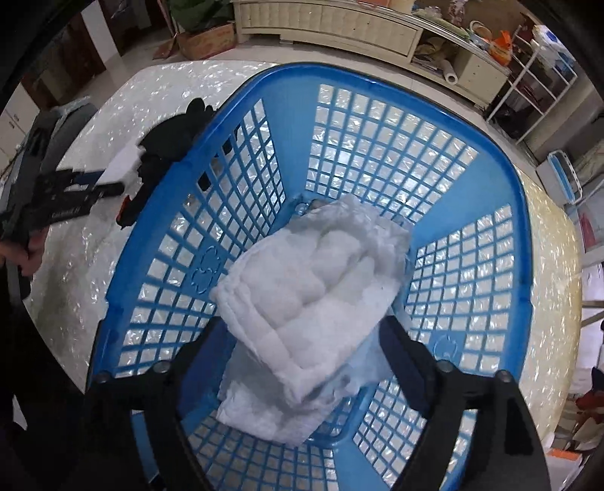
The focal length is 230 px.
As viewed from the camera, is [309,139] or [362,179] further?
[362,179]

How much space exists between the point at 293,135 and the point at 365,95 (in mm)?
59

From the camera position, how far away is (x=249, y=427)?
0.397ft

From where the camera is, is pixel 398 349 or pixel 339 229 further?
pixel 339 229

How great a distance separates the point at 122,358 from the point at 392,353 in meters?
0.253

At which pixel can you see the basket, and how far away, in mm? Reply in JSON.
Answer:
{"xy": [376, 84], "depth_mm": 106}

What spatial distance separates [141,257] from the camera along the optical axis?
7.2 cm

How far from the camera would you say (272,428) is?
0.421ft

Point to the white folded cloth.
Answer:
[321, 280]

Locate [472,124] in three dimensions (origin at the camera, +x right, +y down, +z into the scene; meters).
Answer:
(0.110, -0.086, 0.101)

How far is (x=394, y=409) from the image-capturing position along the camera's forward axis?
0.444ft

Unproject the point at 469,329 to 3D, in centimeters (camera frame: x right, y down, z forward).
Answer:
(9.9, 4.3, 10.7)

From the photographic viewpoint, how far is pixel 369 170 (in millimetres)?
176

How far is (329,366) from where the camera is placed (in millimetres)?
115

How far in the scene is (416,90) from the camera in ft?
3.025

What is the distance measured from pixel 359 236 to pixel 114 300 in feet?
0.477

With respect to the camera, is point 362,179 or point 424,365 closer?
point 424,365

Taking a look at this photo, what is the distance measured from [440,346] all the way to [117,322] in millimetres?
177

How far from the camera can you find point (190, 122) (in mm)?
182
